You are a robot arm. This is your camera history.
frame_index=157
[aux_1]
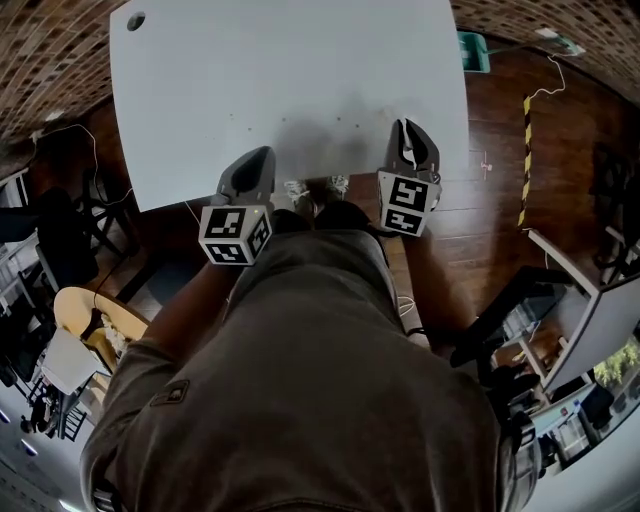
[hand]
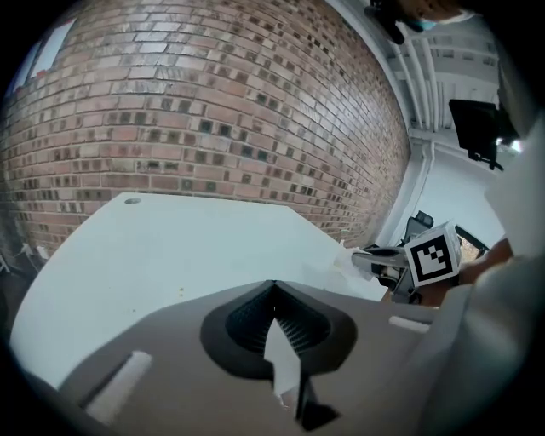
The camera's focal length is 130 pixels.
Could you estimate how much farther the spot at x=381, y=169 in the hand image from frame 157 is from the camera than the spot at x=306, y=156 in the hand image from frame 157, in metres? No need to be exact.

0.54 metres.

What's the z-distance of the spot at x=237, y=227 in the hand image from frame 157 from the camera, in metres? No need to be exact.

0.37 metres.

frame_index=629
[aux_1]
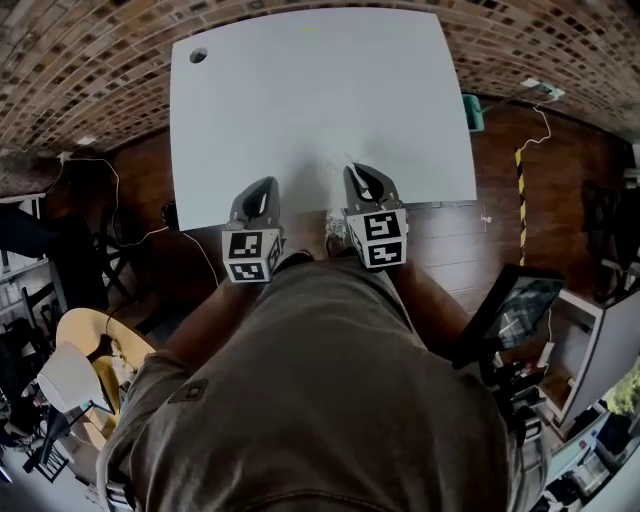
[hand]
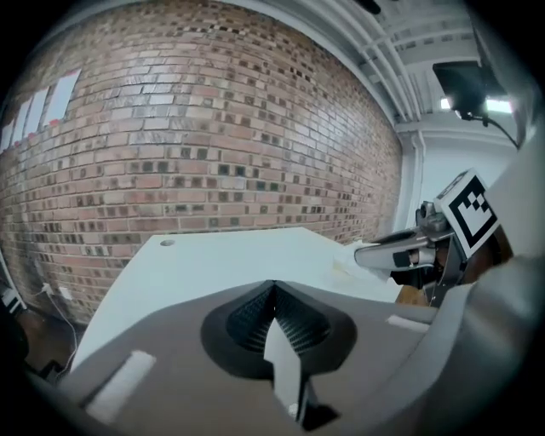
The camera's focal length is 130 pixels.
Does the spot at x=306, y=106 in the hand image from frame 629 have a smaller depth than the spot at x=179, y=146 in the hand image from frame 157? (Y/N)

N.

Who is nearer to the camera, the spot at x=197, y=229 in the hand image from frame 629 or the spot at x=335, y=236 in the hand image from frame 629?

The spot at x=197, y=229 in the hand image from frame 629.

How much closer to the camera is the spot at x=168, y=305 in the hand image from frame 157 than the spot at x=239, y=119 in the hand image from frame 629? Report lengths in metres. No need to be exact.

0.38 metres.

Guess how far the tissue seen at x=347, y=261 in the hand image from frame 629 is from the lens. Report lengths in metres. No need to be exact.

0.18 metres.

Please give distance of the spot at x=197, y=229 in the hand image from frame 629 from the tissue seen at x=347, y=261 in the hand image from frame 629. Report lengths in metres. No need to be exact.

0.58 metres.

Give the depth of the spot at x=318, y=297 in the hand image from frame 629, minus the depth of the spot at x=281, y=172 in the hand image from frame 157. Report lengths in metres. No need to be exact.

-0.57 metres.

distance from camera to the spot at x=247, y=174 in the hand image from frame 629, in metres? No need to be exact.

0.59 metres.

